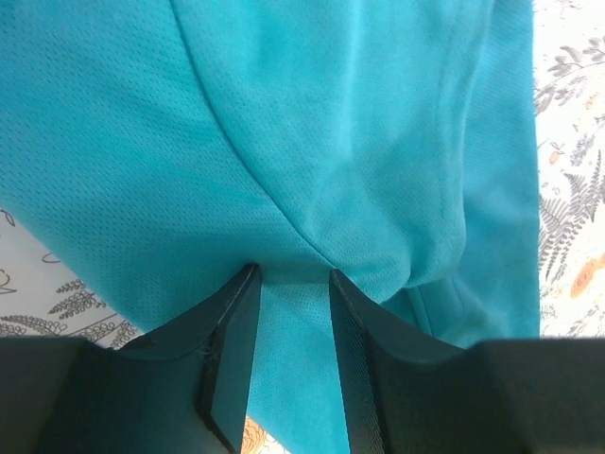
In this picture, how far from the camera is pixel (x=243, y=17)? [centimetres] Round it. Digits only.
11
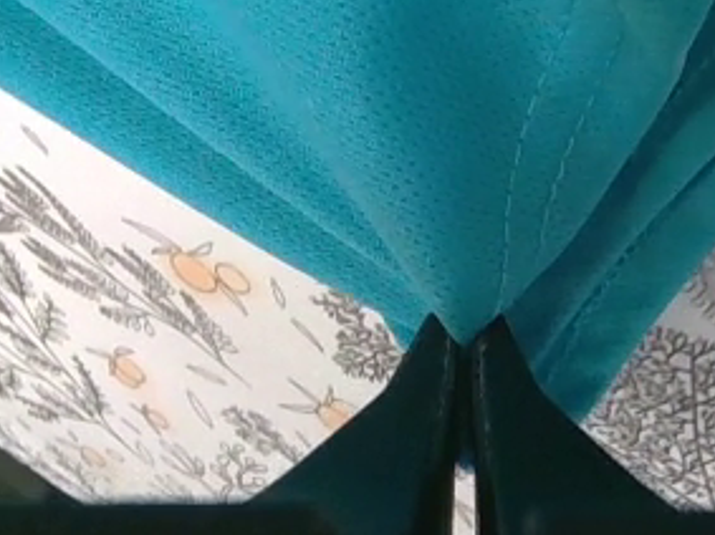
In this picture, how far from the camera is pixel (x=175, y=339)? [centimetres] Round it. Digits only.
24
